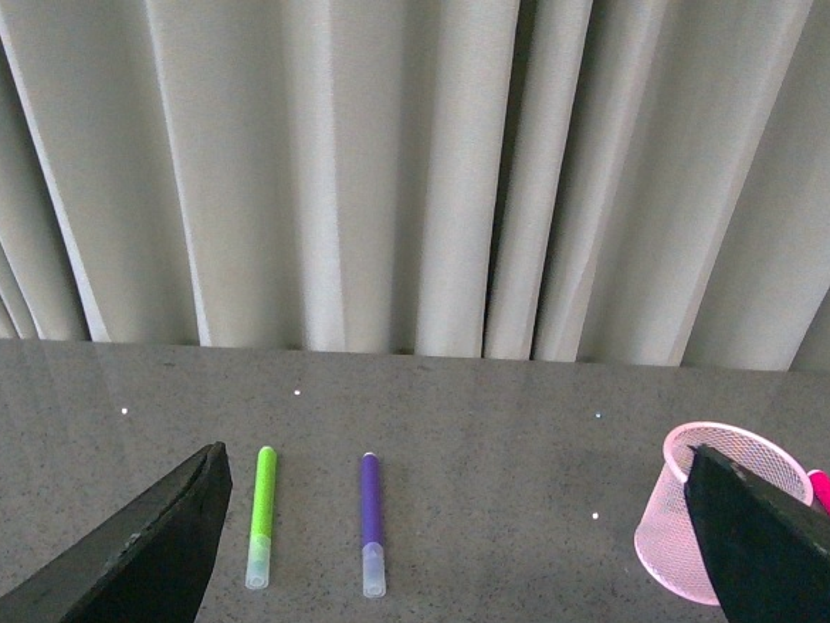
**Question:** tool tip to the purple pen, distance please
**Answer:** 35.7 centimeters

